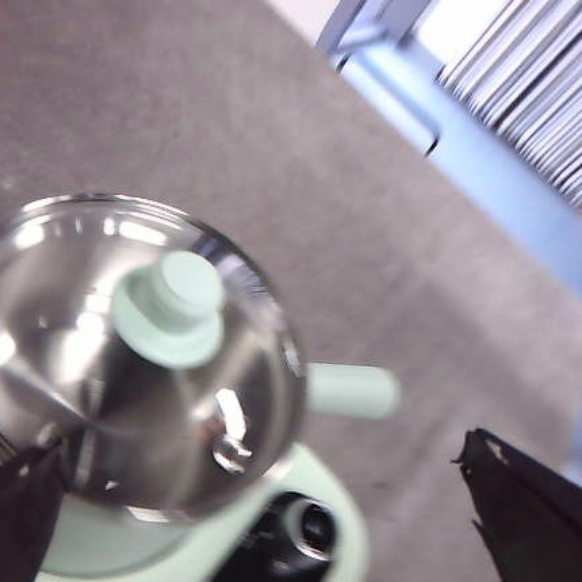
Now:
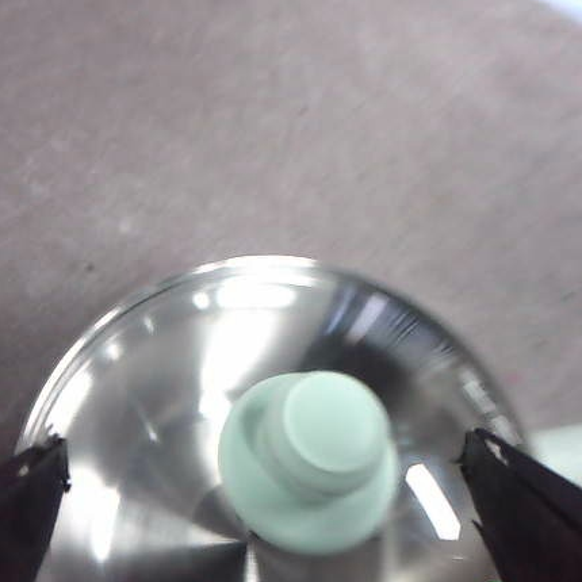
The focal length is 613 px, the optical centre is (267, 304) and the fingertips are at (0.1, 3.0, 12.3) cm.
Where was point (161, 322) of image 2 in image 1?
[67, 227]
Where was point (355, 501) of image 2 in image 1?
[193, 337]
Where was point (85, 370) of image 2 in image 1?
[7, 243]
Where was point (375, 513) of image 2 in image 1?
[204, 349]
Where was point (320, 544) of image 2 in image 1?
[168, 357]
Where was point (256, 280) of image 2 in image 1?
[140, 216]
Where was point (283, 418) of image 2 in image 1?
[162, 268]
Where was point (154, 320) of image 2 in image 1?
[62, 224]
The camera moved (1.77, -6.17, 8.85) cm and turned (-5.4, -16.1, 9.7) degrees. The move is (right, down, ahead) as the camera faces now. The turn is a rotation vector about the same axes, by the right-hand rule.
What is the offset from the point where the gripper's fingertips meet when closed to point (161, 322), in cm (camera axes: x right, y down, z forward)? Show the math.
Same point in image 1: (67, 227)
Lens distortion: small
With the camera's turn undone = (67, 227) rotated by (5.4, 16.1, -9.7) degrees = (229, 192)
Disparity in y = 192 - 322 = -130 px
Pixels from centre = 192 - 304 = -112 px
Depth = (focal length · move down - pixels from centre · move ahead) / disparity = (613 · (-6.17) - (-112) · 8.85) / (-130) = (-3782.21 - (-991.2)) / (-130) = -2791.01 / (-130) = 21.5 cm
Right of the camera = (x - centre x) · depth / focal length = (161 - 267) · 21.5 / 613 = -3.7 cm
Down from the camera = (y - centre y) · depth / focal length = (322 - 304) · 21.5 / 613 = 0.6 cm
From the fingertips = (right, down, depth) - fingertips = (-3.7, 0.6, 21.5) - (0.1, 3.0, 12.3) = (-3.8, -2.4, 9.2) cm
Between the fingers? no
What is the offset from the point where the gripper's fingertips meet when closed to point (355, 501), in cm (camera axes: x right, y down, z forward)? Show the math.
Same point in image 1: (193, 337)
Lens distortion: small
With the camera's turn undone = (193, 337) rotated by (5.4, 16.1, -9.7) degrees = (367, 276)
Disparity in y = 276 - 501 = -225 px
Pixels from centre = 276 - 304 = -28 px
Depth = (focal length · move down - pixels from centre · move ahead) / disparity = (613 · (-6.17) - (-28) · 8.85) / (-225) = (-3782.21 - (-247.8)) / (-225) = -3534.41 / (-225) = 15.7 cm
Right of the camera = (x - centre x) · depth / focal length = (355 - 267) · 15.7 / 613 = 2.3 cm
Down from the camera = (y - centre y) · depth / focal length = (501 - 304) · 15.7 / 613 = 5.0 cm
From the fingertips = (right, down, depth) - fingertips = (2.3, 5.0, 15.7) - (0.1, 3.0, 12.3) = (2.2, 2.0, 3.4) cm
Between the fingers? no
